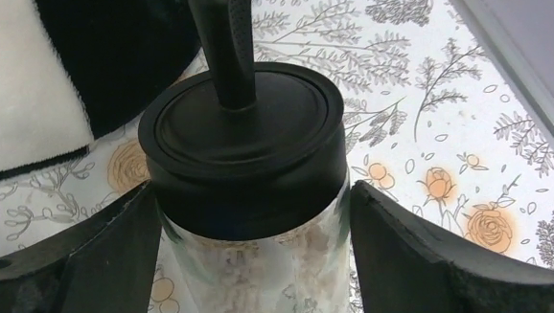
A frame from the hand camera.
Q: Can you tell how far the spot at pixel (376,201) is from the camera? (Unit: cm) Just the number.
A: 12.1
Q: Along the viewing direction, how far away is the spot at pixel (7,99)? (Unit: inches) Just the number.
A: 6.3
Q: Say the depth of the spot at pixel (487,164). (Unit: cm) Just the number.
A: 26.5
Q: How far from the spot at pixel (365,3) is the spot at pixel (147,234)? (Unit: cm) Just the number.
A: 23.8
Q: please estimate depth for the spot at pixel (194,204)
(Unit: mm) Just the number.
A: 111
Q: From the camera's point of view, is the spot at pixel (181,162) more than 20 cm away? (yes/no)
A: No
